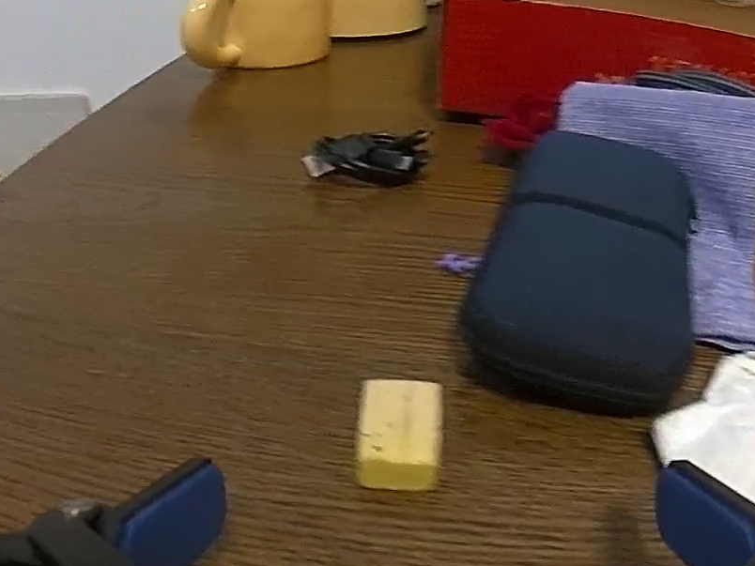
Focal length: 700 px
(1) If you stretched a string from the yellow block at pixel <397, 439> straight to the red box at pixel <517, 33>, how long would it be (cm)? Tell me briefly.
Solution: Roughly 27.7 cm in a straight line.
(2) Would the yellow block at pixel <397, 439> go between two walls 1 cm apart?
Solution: no
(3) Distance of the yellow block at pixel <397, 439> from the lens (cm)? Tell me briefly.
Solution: Somewhere near 18.0 cm.
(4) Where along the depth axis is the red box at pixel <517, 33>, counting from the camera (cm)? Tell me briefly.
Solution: Looks like 37.5 cm.
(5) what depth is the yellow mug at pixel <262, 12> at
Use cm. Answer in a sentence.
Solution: Its depth is about 46.5 cm.
